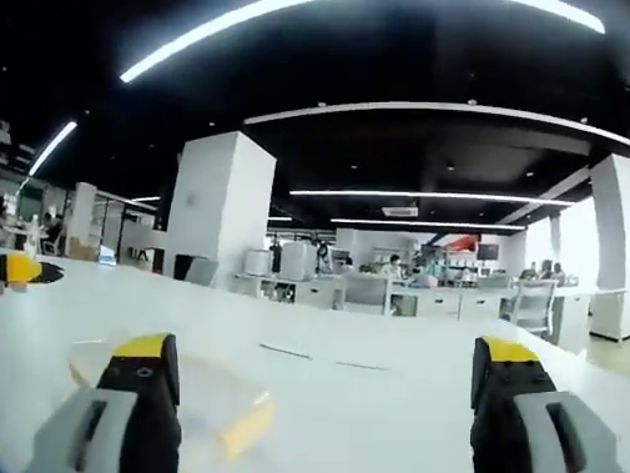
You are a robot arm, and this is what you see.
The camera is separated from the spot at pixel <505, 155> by 3.1 m.
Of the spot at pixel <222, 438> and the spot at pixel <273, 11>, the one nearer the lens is the spot at pixel <222, 438>.
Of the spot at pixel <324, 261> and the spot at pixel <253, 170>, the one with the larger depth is the spot at pixel <324, 261>.
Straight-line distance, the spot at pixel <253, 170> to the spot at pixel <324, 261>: 2.3 m.
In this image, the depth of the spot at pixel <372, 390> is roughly 0.4 m.
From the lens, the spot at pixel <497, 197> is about 4.4 m away.
